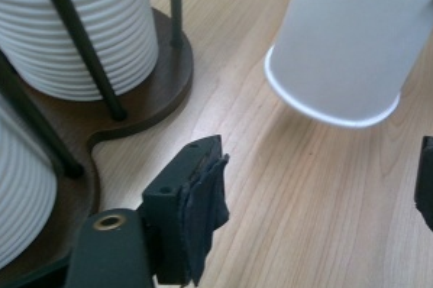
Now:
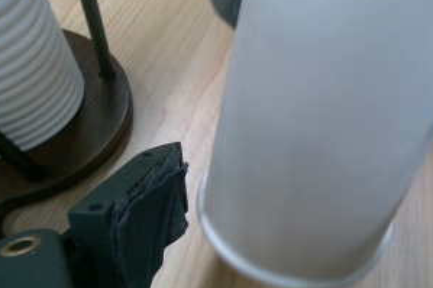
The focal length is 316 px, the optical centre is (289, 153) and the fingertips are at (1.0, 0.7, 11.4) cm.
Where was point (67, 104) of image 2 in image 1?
[147, 63]
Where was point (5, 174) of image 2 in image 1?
[99, 112]
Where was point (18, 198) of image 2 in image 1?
[105, 132]
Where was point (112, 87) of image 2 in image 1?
[179, 55]
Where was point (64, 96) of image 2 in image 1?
[146, 56]
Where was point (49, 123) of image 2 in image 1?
[135, 75]
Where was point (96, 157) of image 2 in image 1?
[163, 109]
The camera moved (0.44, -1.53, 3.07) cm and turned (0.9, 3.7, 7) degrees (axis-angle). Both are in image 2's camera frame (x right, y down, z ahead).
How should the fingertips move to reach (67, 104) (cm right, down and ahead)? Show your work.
In image 1: (147, 63)
Lens distortion: small
Without the rotation = (147, 63) rotated by (-0.9, -3.7, -7) degrees = (112, 85)
Disparity in x = 112 - 67 = 45 px
Pixels from centre = 112 - 289 = -177 px
Depth = (focal length × move right - pixels from centre × move ahead) / disparity = (316 × 0.44 - (-177) × 3.07) / 45 = (139.04 - (-543.39)) / 45 = 682.43 / 45 = 15.2 cm
Right of the camera = (x - centre x) × depth / focal length = (67 - 289) × 15.2 / 316 = -10.7 cm
Down from the camera = (y - centre y) × depth / focal length = (104 - 153) × 15.2 / 316 = -2.4 cm
Offset = (right, down, depth) - fingertips = (-10.7, -2.4, 15.2) - (1.0, 0.7, 11.4) = (-11.7, -3.1, 3.8) cm
Between the fingers? no
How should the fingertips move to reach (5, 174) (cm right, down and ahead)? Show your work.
In image 1: (99, 112)
Lens distortion: small
Without the rotation = (99, 112) rotated by (-0.9, -3.7, -7) degrees = (67, 141)
Disparity in x = 67 - 5 = 62 px
Pixels from centre = 67 - 289 = -222 px
Depth = (focal length × move right - pixels from centre × move ahead) / disparity = (316 × 0.44 - (-222) × 3.07) / 62 = (139.04 - (-681.54)) / 62 = 820.58 / 62 = 13.2 cm
Right of the camera ≈ -12.1 cm
Down from the camera ≈ 0.9 cm
Offset = (right, down, depth) - fingertips = (-12.1, 0.9, 13.2) - (1.0, 0.7, 11.4) = (-13.1, 0.2, 1.8) cm
Between the fingers? no
